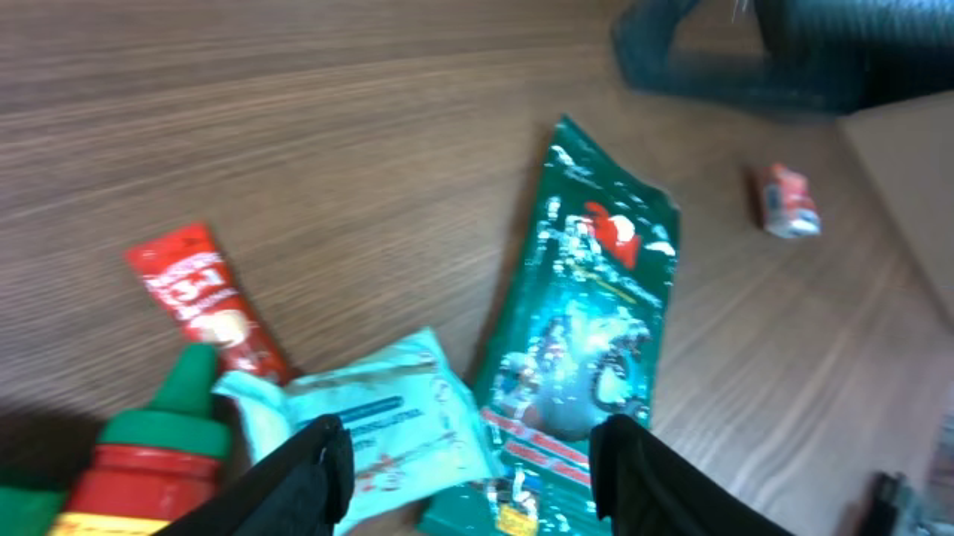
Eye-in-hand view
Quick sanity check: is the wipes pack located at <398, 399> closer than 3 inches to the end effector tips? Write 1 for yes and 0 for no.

0

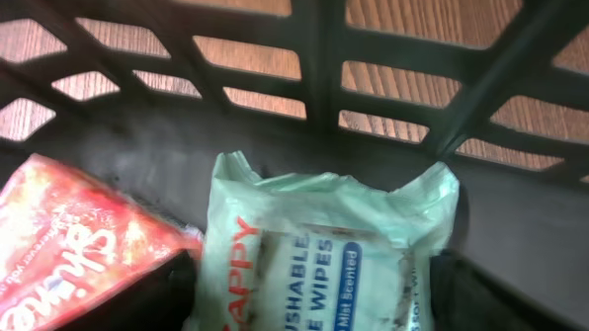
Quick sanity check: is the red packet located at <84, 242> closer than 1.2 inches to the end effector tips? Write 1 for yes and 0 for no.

0

